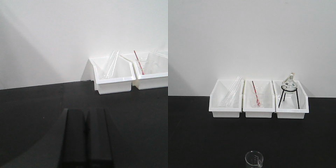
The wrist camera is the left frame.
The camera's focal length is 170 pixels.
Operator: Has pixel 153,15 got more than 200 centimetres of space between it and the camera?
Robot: no
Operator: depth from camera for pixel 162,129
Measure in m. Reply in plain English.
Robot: From where the picture was taken, pixel 162,129 is about 0.445 metres away.
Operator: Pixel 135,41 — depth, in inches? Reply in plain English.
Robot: From the lens, pixel 135,41 is about 33.4 inches away.
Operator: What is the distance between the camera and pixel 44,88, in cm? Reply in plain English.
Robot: Pixel 44,88 lies at roughly 82.8 centimetres from the camera.
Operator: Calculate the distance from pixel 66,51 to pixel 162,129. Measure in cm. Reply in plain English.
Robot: In the real scene, pixel 66,51 and pixel 162,129 are separated by 55.5 centimetres, point to point.
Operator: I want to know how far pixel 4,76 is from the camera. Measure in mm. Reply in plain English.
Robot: From where the picture was taken, pixel 4,76 is about 848 millimetres away.
